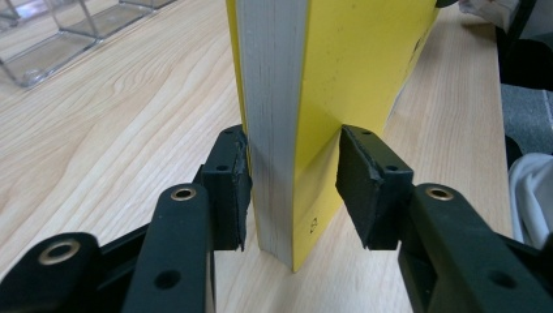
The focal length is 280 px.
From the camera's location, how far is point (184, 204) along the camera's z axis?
0.223ft

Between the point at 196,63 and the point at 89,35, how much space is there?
0.108 meters

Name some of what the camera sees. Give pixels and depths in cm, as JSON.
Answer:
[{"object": "book", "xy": [338, 78], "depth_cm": 8.7}]

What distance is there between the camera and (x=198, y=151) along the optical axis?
0.180 metres

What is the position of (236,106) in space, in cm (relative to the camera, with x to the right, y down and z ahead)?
(-3.0, -3.8, 21.2)

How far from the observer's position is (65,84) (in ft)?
0.730

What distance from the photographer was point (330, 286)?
0.129m

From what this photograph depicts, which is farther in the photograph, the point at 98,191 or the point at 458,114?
the point at 458,114

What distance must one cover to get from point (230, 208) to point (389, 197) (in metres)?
0.043

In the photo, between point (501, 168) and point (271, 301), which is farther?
point (501, 168)

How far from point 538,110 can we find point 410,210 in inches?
57.80

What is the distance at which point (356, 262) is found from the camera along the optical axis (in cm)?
13.7

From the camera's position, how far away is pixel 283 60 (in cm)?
6.8

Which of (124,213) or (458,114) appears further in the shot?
(458,114)

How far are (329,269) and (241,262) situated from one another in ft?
0.137

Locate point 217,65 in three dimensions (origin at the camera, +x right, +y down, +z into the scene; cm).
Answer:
(-5.2, -8.0, 24.8)

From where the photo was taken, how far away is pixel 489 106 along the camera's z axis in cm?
22.4

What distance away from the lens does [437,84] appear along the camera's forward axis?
0.241 m
